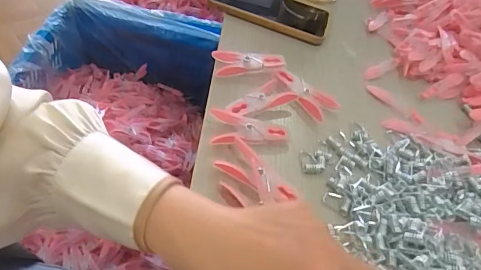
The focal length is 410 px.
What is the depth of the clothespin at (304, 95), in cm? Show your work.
Opposite edges: (275, 72), (322, 119)
Real size ≈ 7.0 cm
Size in pixels = √((322 − 275)² + (119 − 72)²) = 66 px
Depth = focal length × real size / size in pixels = 410 × 7.0 / 66 = 43.5 cm
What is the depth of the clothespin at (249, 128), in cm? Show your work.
Opposite edges: (211, 115), (287, 136)
Real size ≈ 7.4 cm
Size in pixels = √((287 − 211)² + (136 − 115)²) = 79 px
Depth = focal length × real size / size in pixels = 410 × 7.4 / 79 = 38.4 cm
